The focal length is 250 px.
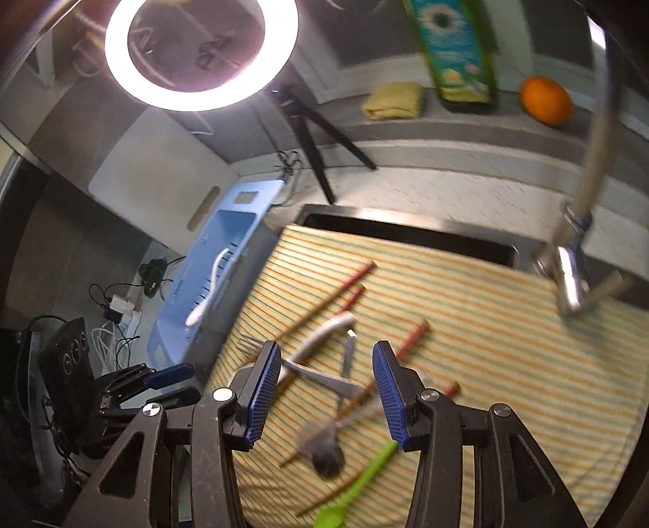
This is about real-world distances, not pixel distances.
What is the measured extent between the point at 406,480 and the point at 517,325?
0.17 m

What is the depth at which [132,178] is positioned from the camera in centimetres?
44.1

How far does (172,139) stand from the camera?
48.0cm

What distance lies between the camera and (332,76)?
369 mm

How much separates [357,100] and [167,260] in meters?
0.69

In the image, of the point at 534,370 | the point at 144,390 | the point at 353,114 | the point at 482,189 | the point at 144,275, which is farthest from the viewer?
the point at 144,275

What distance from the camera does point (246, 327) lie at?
1.105 ft

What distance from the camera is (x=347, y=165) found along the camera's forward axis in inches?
17.13

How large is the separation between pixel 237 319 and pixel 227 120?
43.0cm

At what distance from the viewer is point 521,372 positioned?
0.520ft

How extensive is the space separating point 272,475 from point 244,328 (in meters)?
0.20

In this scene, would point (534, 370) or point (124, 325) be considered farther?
point (124, 325)

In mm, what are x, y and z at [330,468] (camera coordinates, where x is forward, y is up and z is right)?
(202, -185, 5)

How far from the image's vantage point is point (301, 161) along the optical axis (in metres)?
0.48

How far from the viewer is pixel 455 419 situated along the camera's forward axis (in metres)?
0.06

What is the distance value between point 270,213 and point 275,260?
17.2 cm

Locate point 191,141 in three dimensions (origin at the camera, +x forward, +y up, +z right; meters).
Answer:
(0.519, 0.375, -0.357)

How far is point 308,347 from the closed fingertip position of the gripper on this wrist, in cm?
14.0

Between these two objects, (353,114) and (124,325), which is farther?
(124,325)

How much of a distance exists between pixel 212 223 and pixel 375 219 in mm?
314

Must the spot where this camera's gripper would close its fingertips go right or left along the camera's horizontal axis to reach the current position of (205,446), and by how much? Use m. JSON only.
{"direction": "left", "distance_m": 0.034}

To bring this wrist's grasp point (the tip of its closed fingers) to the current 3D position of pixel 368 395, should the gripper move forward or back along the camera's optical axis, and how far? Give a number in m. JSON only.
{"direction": "forward", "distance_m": 0.093}

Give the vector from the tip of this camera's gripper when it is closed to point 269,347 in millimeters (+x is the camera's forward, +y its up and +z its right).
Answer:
(-21, 7, -27)

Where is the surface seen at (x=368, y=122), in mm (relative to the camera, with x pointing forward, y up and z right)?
(328, 248, 65)

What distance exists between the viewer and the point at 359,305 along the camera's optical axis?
0.885ft

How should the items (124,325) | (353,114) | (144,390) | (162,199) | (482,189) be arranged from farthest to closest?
(124,325), (162,199), (353,114), (482,189), (144,390)

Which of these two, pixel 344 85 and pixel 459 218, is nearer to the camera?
pixel 459 218
